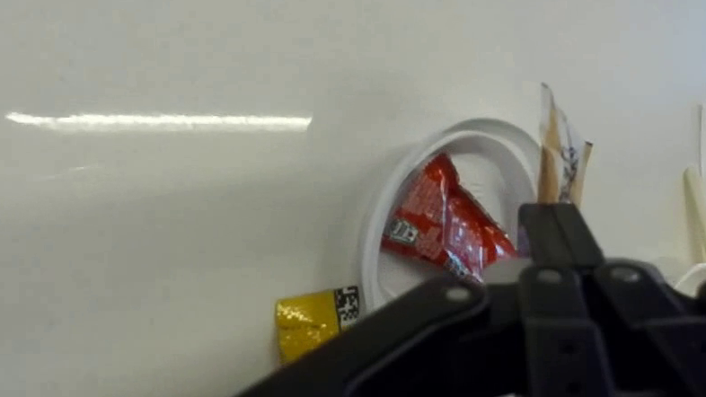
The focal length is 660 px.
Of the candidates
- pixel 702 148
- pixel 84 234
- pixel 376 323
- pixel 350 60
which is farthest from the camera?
pixel 702 148

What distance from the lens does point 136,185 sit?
16.7 cm

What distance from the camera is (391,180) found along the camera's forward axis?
198 mm

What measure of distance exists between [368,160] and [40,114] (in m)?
0.09

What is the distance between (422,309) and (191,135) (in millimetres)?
85

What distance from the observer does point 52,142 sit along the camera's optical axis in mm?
155

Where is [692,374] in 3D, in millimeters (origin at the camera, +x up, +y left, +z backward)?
(-25, -47, -87)

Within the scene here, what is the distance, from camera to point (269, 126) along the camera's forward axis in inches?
7.27

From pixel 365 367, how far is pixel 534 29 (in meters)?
0.18

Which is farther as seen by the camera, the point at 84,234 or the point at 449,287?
the point at 84,234

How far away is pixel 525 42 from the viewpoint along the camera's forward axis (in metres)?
0.24

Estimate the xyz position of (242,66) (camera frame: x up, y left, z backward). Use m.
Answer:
(0.035, 0.029, -0.178)

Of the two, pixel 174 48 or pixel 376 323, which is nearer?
pixel 376 323

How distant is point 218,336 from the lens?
0.19 metres

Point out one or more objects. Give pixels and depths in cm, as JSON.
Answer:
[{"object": "small white plate", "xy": [492, 180], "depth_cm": 22.8}, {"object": "yellow packet", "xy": [305, 326], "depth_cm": 19.5}]

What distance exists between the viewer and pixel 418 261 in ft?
0.69

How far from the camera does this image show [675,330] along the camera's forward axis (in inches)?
3.86

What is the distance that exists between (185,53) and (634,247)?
9.37 inches
